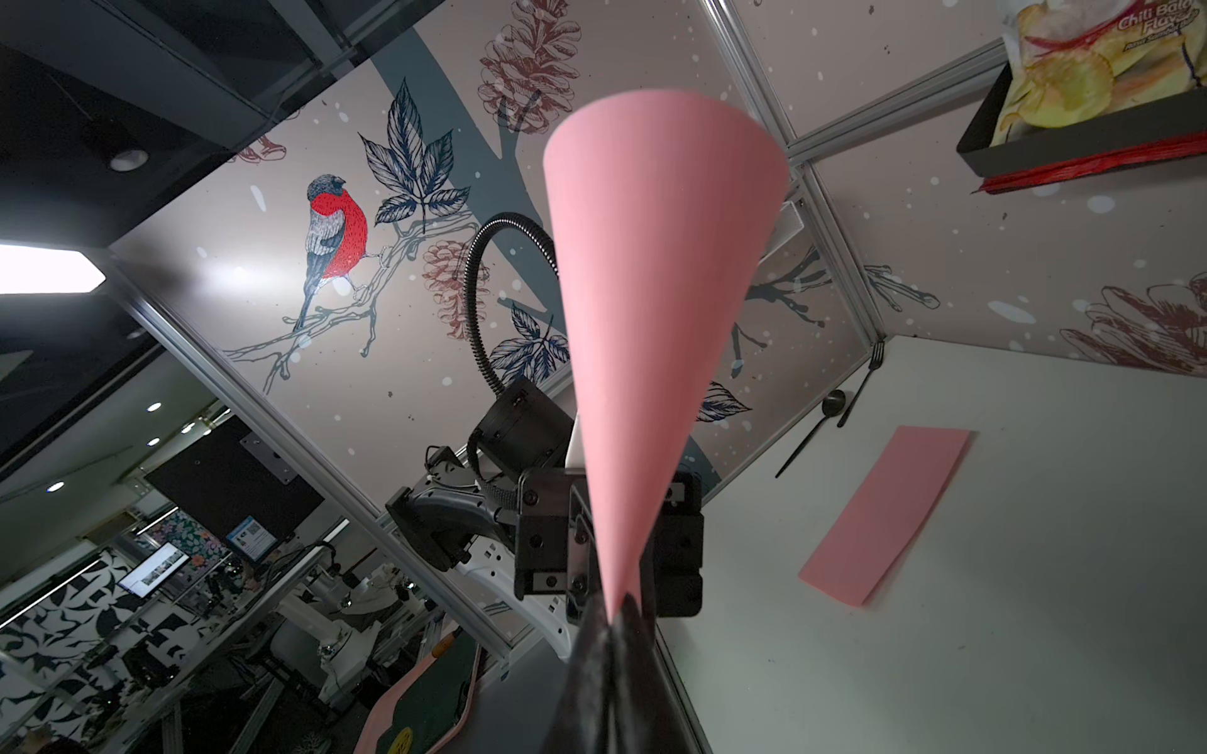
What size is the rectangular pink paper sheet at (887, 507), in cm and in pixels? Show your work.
Physical span: about 30.2 cm
Opposite edges: (829, 595), (942, 428)
Apparent span = sqrt((942 - 829)^2 + (595 - 428)^2) = 202 px
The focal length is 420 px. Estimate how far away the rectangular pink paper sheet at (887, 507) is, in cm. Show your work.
Depth = focal length * physical span / apparent span = 420 * 30.2 / 202 = 62.8 cm
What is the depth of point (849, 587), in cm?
55.2
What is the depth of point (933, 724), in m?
0.409
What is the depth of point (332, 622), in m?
1.213
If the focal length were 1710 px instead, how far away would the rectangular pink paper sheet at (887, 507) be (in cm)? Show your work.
Depth = focal length * physical span / apparent span = 1710 * 30.2 / 202 = 255.7 cm
